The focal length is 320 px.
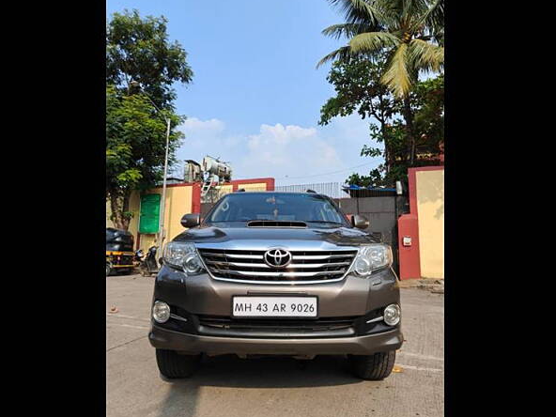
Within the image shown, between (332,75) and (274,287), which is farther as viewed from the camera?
(332,75)

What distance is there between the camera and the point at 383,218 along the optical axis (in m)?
9.08

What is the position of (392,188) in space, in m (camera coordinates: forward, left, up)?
(10.34, -3.62, 0.64)

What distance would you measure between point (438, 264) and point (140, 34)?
1803 cm

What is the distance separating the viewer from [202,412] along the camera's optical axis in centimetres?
202

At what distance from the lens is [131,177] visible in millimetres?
12058

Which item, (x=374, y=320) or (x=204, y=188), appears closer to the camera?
(x=374, y=320)

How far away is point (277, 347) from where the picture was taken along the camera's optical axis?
1.92 metres

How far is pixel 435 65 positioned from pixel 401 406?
32.0 ft

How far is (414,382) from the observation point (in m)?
2.53

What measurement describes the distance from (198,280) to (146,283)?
7.88 metres

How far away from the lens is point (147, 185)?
13381mm

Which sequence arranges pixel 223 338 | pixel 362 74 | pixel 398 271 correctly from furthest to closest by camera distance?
pixel 362 74, pixel 398 271, pixel 223 338

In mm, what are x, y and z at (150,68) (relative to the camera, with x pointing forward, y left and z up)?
(17462, 6900, 7612)

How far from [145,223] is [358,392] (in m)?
12.6

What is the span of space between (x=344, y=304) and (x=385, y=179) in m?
10.7

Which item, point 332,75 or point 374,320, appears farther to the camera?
point 332,75

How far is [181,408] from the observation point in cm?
207

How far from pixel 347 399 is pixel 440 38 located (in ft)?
40.2

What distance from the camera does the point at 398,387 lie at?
242 cm

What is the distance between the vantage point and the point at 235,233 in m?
2.33

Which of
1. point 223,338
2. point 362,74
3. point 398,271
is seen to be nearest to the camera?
point 223,338

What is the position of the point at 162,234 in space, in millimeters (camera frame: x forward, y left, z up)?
(12427, 4412, -990)
